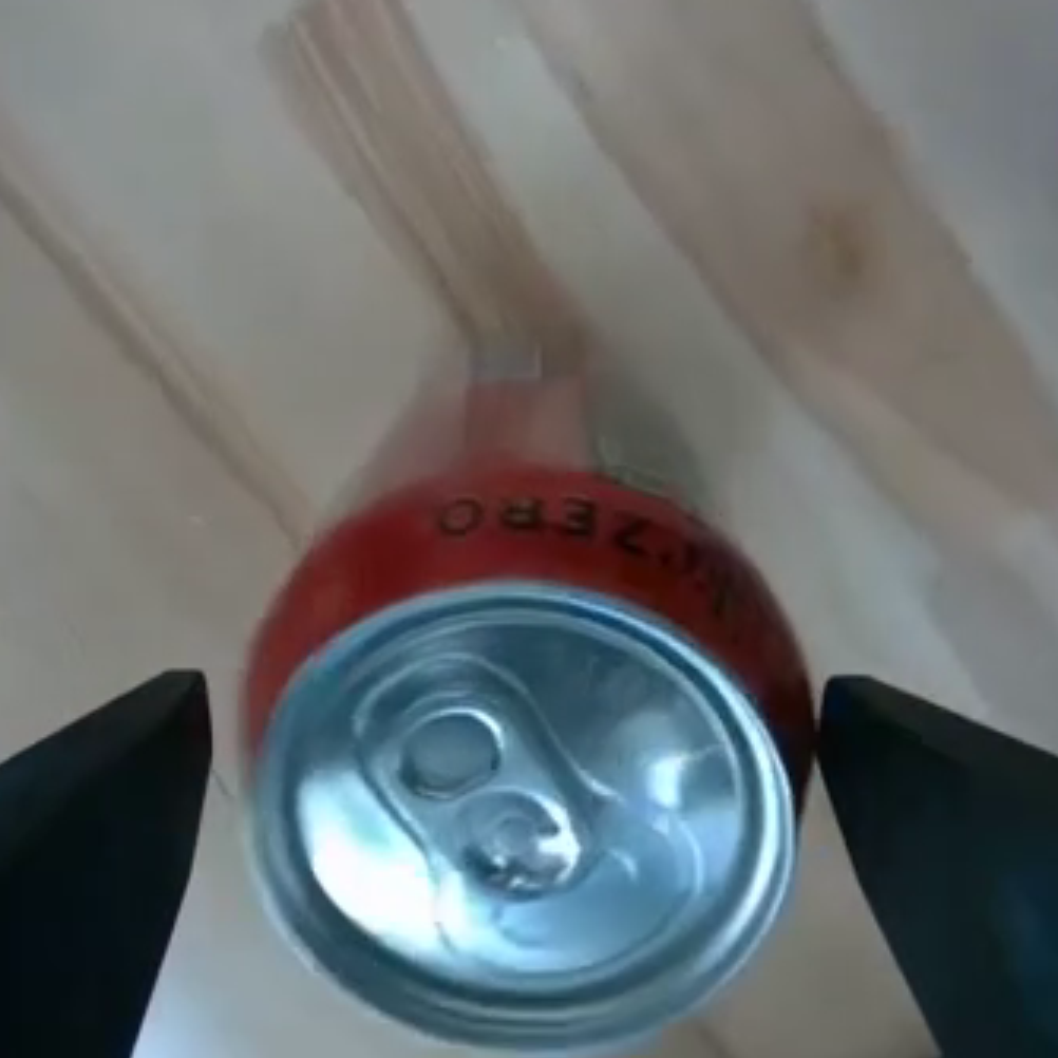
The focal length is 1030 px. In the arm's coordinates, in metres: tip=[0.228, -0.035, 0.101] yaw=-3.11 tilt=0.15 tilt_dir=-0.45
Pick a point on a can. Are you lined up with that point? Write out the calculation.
Can: pixel (530, 720)
Spot straight below the gripper: (518, 718)
Gap right in the image ~ 0.001 m
Gap up in the image ~ 0.007 m
Image right, in the arm's axes = (cos(yaw), sin(yaw)) = (cos(-3.11), sin(-3.11)) = (-1.000, -0.032)
Image up, in the arm's axes = (-sin(yaw), cos(yaw)) = (0.032, -1.000)
Move = gap right * image right + gap up * image up = 0.001 * (-1.000, -0.032) + 0.007 * (0.032, -1.000) = (-0.001, -0.007) m
Goal = tip + move = (0.228, -0.035) + (-0.001, -0.007) = (0.227, -0.042) m
Length of the move = sqrt((-0.001)**2 + (-0.007)**2) = 0.007 m
Lined up (within 0.02 m)? 0.007 < 0.02, so yes
